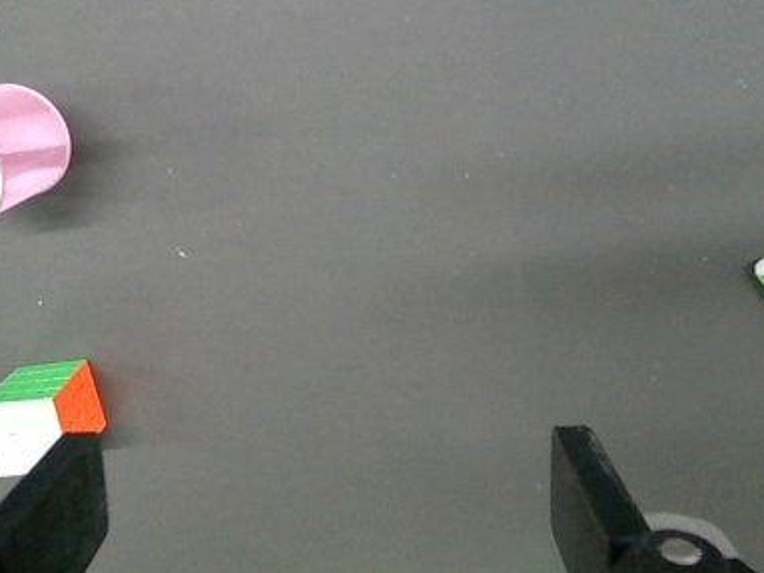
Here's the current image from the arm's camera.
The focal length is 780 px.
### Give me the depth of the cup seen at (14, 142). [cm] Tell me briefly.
49.2 centimeters or so.

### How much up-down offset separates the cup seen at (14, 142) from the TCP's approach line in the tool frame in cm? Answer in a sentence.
The cup seen at (14, 142) is 6.1 centimeters up.

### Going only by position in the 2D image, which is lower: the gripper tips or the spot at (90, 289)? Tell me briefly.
The gripper tips are lower in the 2D image.

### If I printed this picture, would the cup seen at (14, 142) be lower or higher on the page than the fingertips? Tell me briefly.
The cup seen at (14, 142) is higher in the picture.

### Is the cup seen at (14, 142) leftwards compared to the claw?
Yep

